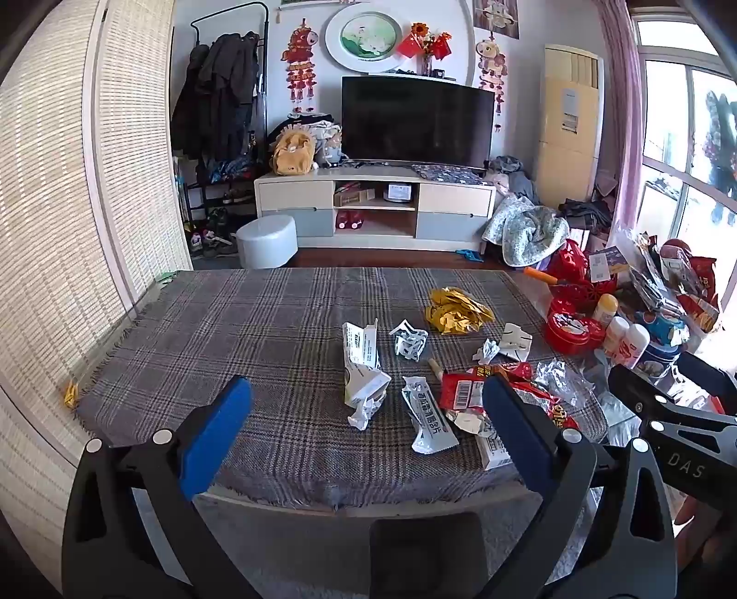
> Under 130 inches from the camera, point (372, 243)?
yes
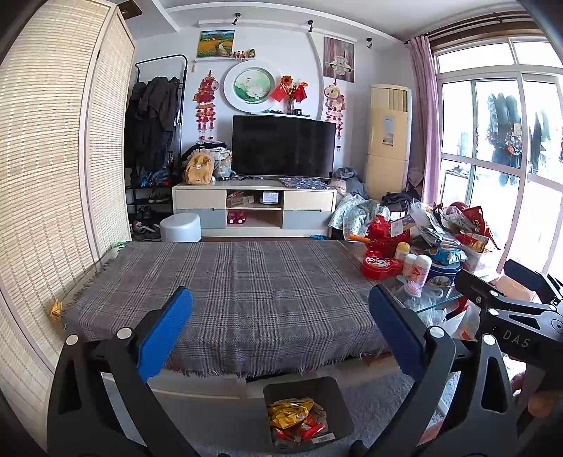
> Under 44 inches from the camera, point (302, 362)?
yes
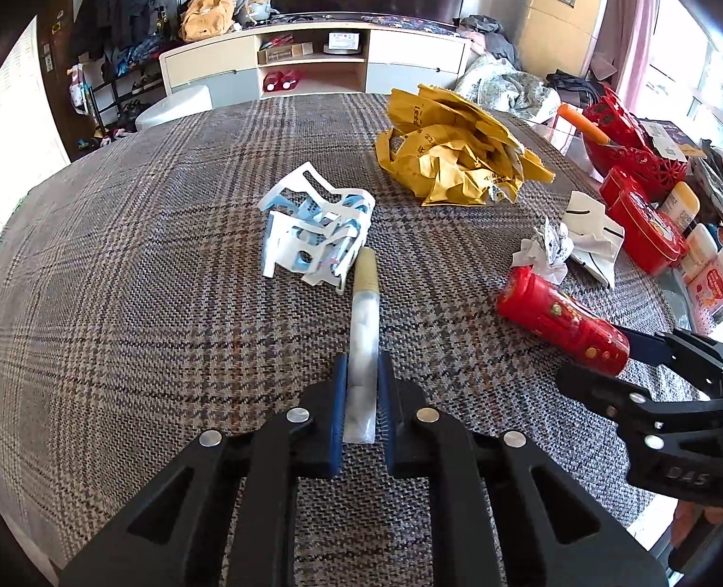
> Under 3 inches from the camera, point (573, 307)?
no
